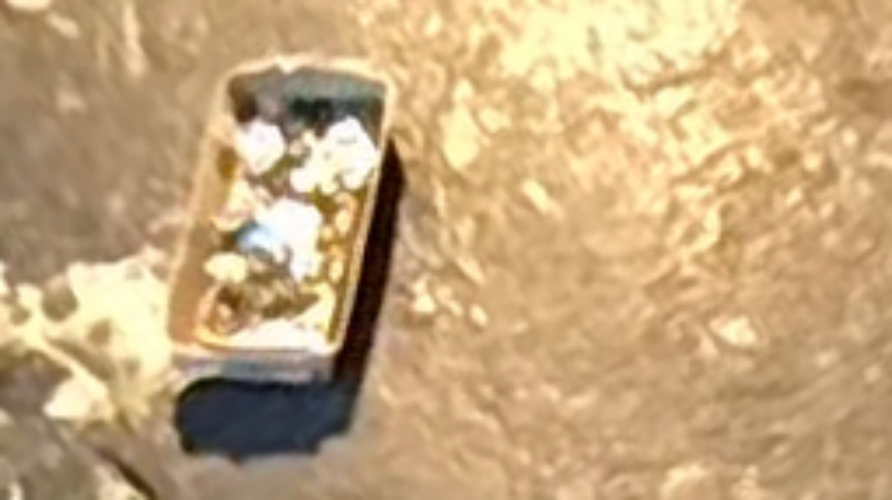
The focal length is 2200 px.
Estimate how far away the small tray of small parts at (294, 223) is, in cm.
31.8
